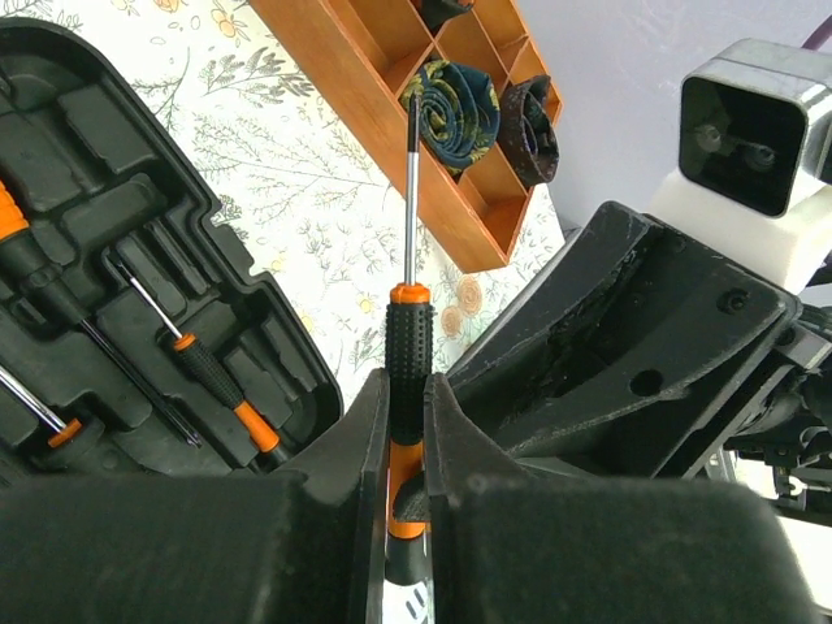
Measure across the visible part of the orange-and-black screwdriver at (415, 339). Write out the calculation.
Actual size: about 1.3 cm
Edges: (385, 339), (432, 339)
Size in pixels = 432 - 385 = 47 px
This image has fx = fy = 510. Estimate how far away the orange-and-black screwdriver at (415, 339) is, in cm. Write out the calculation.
Distance = focal length * actual size / size in pixels = 510 * 1.3 / 47 = 14.1 cm
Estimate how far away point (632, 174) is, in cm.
61.2
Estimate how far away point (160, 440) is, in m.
0.241
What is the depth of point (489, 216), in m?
0.491
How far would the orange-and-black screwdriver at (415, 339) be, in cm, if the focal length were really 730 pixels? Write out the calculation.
Distance = focal length * actual size / size in pixels = 730 * 1.3 / 47 = 20.2 cm
